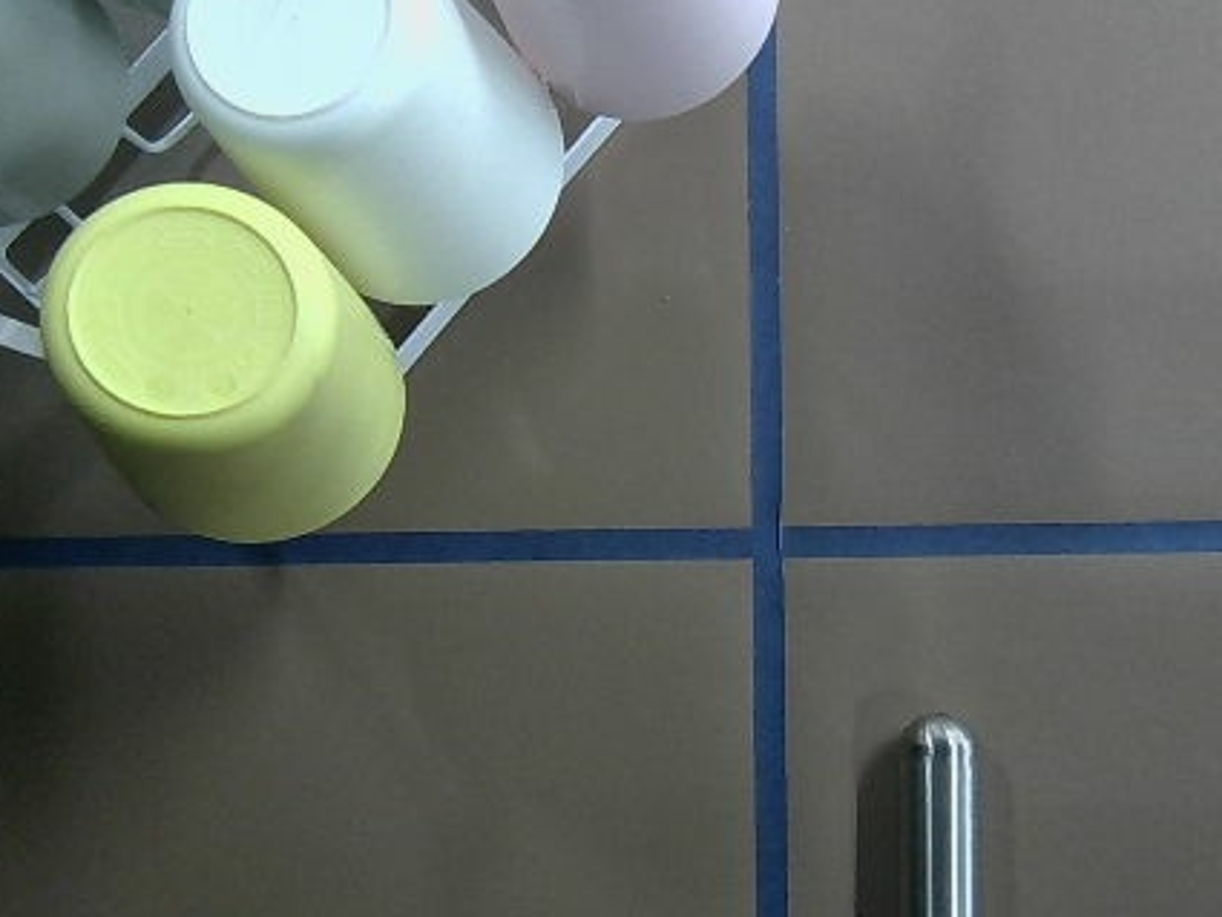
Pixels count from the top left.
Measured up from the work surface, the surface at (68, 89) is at 9 centimetres.
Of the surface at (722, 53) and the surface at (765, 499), the surface at (765, 499) is lower.
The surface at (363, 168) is 14 centimetres above the work surface.
